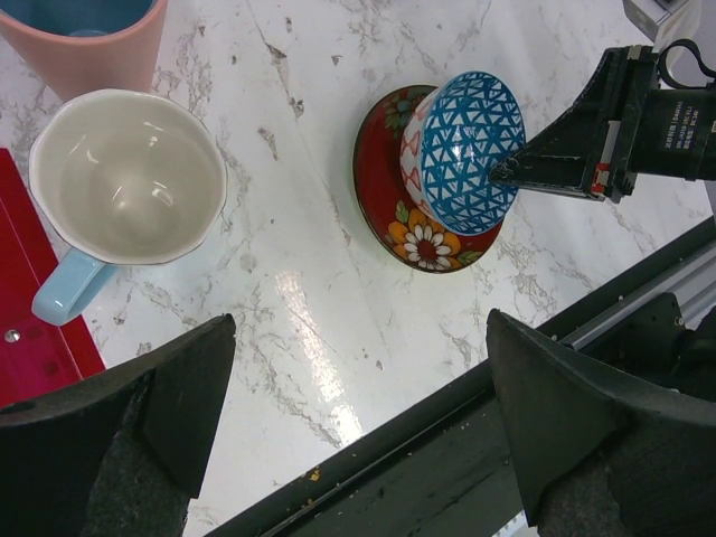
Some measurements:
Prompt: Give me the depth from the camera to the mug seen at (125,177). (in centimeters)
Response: Around 29.5 centimeters.

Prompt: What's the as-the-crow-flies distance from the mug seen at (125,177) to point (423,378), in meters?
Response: Estimated: 0.281 meters.

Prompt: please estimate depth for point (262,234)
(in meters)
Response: Its depth is about 0.335 meters.

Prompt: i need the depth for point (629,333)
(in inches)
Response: It's roughly 18.7 inches from the lens.

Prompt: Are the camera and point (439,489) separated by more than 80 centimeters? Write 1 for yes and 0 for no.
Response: 0

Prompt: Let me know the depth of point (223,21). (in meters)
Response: About 0.331 meters.

